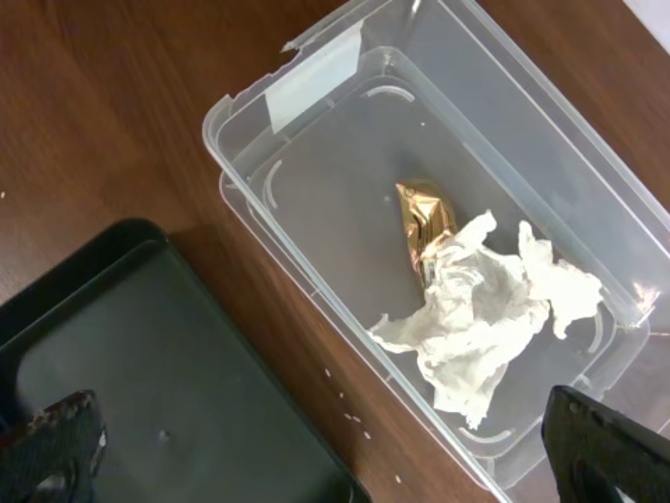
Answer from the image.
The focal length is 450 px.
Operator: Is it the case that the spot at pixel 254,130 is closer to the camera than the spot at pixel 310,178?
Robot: Yes.
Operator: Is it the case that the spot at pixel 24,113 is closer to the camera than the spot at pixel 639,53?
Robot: Yes.
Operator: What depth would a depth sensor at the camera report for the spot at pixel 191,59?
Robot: 37 cm, roughly.
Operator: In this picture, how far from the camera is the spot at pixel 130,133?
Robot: Looks like 36 cm.
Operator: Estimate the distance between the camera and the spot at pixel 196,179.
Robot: Roughly 36 cm.
